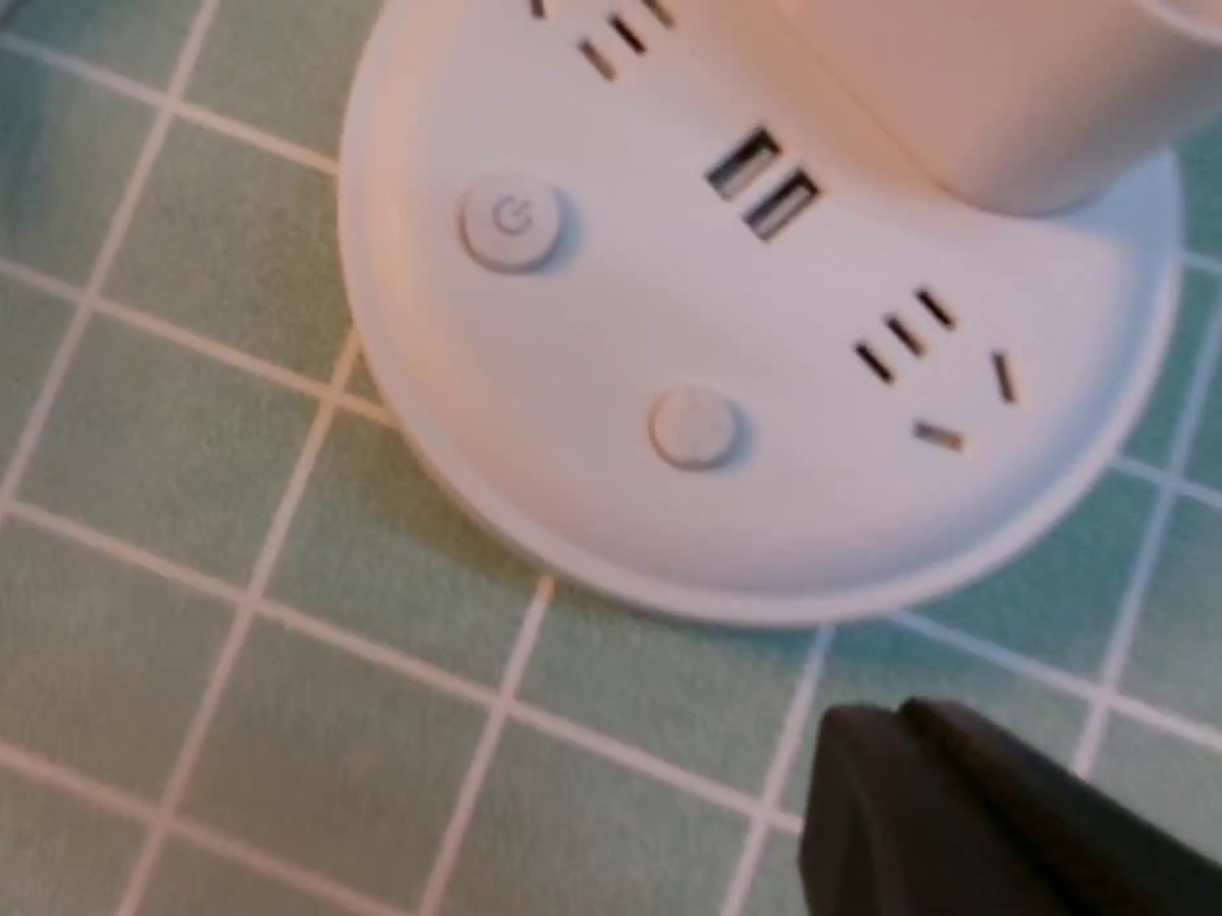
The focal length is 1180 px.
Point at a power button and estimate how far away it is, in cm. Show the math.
Pixel: (511, 203)
Edges: (463, 223), (562, 223)
Size in the image = 562 - 463 = 99 px
Physical size: about 1.5 cm
Distance = focal length * physical size / size in the image = 1180 * 1.5 / 99 = 17.9 cm
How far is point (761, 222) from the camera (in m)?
0.180
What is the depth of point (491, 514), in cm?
17.9
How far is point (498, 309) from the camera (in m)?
0.179
